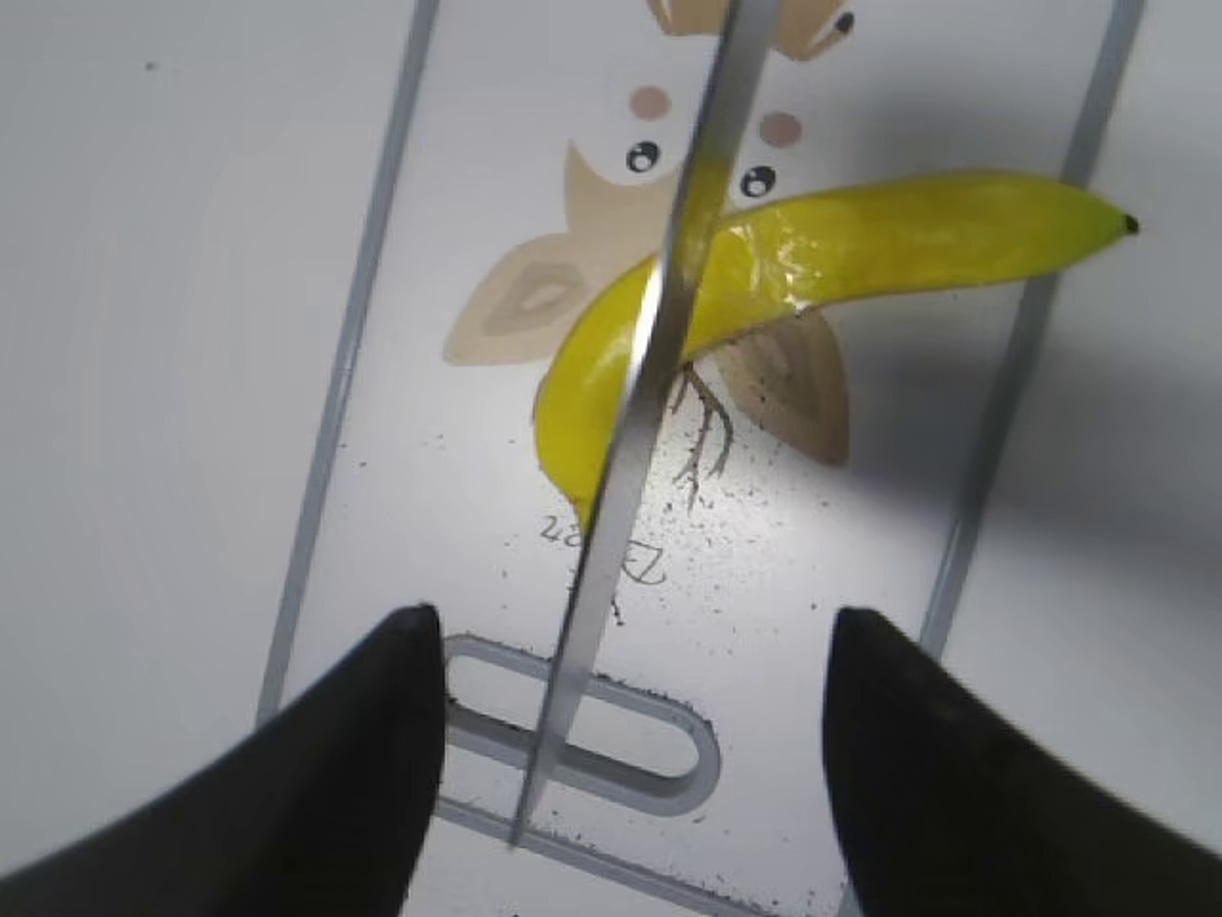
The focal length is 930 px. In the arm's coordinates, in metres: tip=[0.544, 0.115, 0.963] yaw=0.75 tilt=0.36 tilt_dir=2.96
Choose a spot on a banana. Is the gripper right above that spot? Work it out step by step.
Banana: pixel (791, 256)
Going straight down, the gripper lands at: (750, 490)
Offset right in the image ≈ 0.012 m
Offset up in the image ≈ 0.072 m
Image right, in the arm's axes = (cos(yaw), sin(yaw)) = (cos(0.75), sin(0.75)) = (0.732, 0.682)
Image up, in the arm's axes = (-sin(yaw), cos(yaw)) = (-0.682, 0.732)
Move = offset right * image right + offset up * image up = 0.012 * (0.732, 0.682) + 0.072 * (-0.682, 0.732) = (-0.040, 0.061) m
Goal = tip + move = (0.544, 0.115) + (-0.040, 0.061) = (0.504, 0.176) m
Distance to move = sqrt((-0.040)^2 + 0.061^2) = 0.073 m
Lined up (within 0.02 m)? 0.073 >= 0.02, so no
